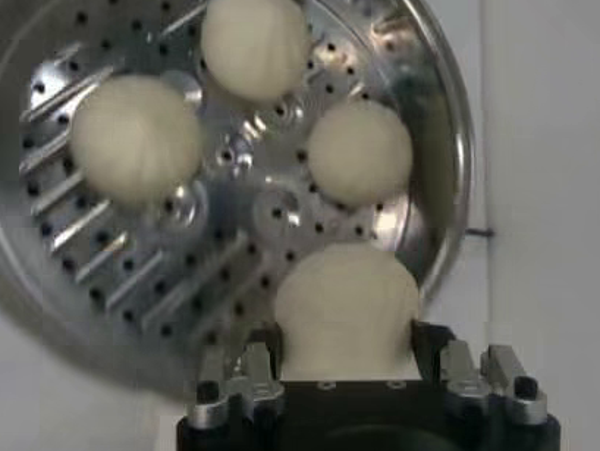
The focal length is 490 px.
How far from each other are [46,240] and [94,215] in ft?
0.10

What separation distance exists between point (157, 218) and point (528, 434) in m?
0.24

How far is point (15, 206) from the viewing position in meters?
0.29

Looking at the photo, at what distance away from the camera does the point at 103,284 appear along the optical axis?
11.66 inches

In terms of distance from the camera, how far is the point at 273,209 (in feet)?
1.11

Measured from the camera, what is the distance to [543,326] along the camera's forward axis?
0.48 m

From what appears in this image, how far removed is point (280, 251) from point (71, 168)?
0.14 metres

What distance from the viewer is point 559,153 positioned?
1.583 ft

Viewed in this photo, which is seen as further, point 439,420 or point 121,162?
point 121,162

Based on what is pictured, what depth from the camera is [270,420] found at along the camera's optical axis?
0.15m

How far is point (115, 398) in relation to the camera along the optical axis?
42.3cm

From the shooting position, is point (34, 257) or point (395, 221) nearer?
point (34, 257)

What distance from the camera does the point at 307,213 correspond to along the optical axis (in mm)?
345

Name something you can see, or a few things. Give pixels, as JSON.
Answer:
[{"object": "bun", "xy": [346, 306]}]

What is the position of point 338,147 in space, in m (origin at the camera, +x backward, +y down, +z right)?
(-0.331, -0.053, 0.027)

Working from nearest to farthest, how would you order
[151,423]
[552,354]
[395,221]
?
[395,221]
[151,423]
[552,354]

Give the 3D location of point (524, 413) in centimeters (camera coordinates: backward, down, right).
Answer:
(-14.3, 5.7, 6.8)

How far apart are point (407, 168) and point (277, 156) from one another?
0.299ft
